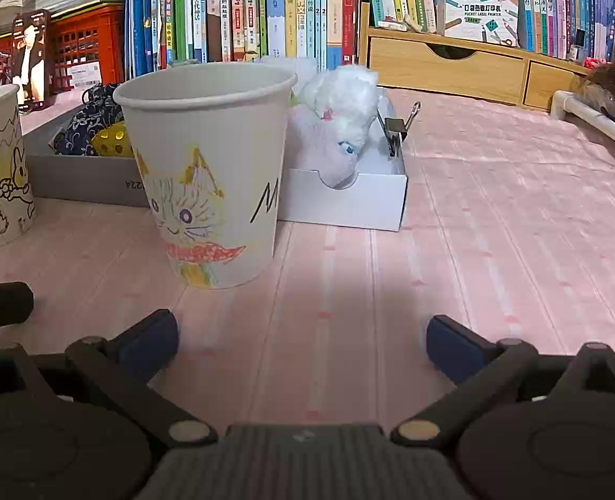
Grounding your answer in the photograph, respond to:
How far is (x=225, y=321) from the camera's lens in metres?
0.16

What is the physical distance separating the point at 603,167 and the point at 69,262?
46.2 centimetres

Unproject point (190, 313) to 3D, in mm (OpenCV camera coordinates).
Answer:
(-50, 28, 163)

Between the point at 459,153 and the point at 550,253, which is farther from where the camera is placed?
the point at 459,153

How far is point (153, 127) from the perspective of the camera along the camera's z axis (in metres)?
0.13

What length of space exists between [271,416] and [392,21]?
57.0 centimetres

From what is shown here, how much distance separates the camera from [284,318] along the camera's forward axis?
164mm

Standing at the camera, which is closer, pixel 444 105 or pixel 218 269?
pixel 218 269

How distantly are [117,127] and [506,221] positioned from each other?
0.858ft

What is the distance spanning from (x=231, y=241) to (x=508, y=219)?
178 mm

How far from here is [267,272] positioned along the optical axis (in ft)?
0.61

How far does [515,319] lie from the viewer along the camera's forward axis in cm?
16.2

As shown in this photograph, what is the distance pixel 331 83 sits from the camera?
10.01 inches

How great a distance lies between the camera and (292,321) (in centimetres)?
16.3

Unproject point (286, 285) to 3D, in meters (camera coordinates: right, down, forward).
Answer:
(-0.009, 0.016, 0.181)

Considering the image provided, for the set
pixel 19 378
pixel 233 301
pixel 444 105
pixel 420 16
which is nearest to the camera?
pixel 19 378

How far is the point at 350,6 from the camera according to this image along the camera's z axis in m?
0.47

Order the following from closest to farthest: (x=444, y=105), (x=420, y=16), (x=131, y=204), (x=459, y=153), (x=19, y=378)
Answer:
(x=19, y=378) < (x=131, y=204) < (x=459, y=153) < (x=444, y=105) < (x=420, y=16)

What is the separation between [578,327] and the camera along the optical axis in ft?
0.51

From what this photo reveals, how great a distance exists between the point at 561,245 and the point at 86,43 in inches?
25.89

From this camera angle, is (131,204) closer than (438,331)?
No

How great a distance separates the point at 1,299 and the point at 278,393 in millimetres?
123

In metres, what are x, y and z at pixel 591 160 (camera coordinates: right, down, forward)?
(0.301, -0.089, 0.330)
